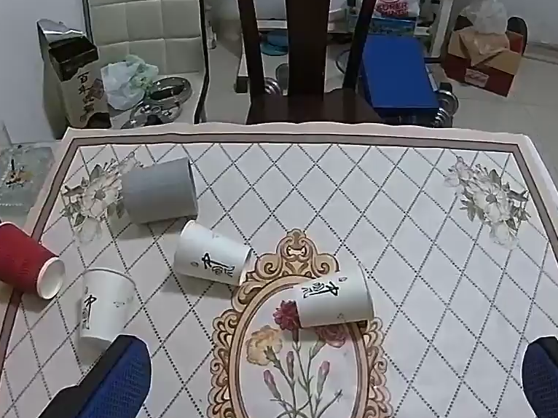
Q: If this photo were mirrored by mistake, on which side of the red cup near (17, 261) would the grey cup near (158, 191) appear, left or right?
A: left
Q: A hand reaching in from which edge of the photo is more likely to knock the red cup near (17, 261), right or left?
A: left
Q: Would denying that the grey cup near (158, 191) is to the right of the small white cup near (340, 296) be a mistake?
A: no
